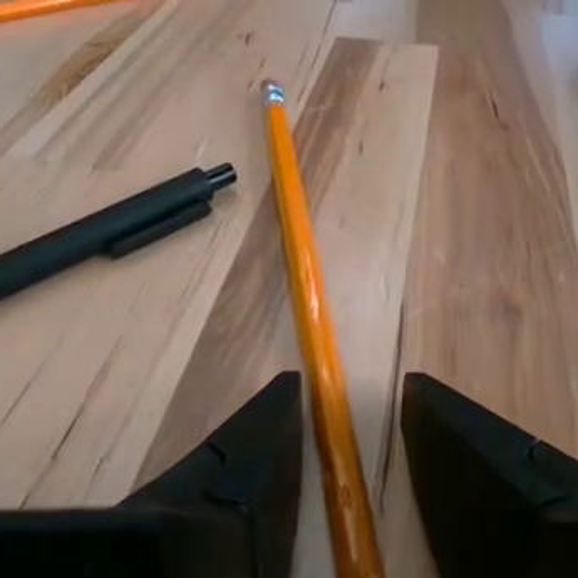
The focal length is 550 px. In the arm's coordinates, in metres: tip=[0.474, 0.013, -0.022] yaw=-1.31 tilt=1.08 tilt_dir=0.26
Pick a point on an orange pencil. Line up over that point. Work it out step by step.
Orange pencil: pixel (359, 567)
Going straight down, the gripper lands at: (362, 397)
Gap right in the picture ≈ -0.003 m
Gap up in the picture ≈ -0.033 m
Picture right, in the arm's axes = (cos(yaw), sin(yaw)) = (cos(-1.31), sin(-1.31)) = (0.258, -0.966)
Picture up, in the arm's axes = (-sin(yaw), cos(yaw)) = (0.966, 0.258)
Move = gap right · picture right + gap up · picture up = -0.003 · (0.258, -0.966) + (-0.033) · (0.966, 0.258) = (-0.033, -0.006) m
New position = tip + move = (0.474, 0.013) + (-0.033, -0.006) = (0.441, 0.007) m
Distance to move = √((-0.033)² + (-0.006)²) = 0.034 m
Lined up before moving (within 0.02 m)? 0.034 ≥ 0.02, so no
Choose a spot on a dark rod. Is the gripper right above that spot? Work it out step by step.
Dark rod: pixel (148, 216)
Going straight down, the gripper lands at: (362, 397)
Gap right in the picture ≈ -0.049 m
Gap up in the picture ≈ 0.042 m
Picture right, in the arm's axes = (cos(yaw), sin(yaw)) = (cos(-1.31), sin(-1.31)) = (0.258, -0.966)
Picture up, in the arm's axes = (-sin(yaw), cos(yaw)) = (0.966, 0.258)
Move = gap right · picture right + gap up · picture up = -0.049 · (0.258, -0.966) + 0.042 · (0.966, 0.258) = (0.028, 0.058) m
New position = tip + move = (0.474, 0.013) + (0.028, 0.058) = (0.502, 0.071) m
Distance to move = √(0.028² + 0.058²) = 0.064 m
Lined up (within 0.02 m)? 0.064 ≥ 0.02, so no
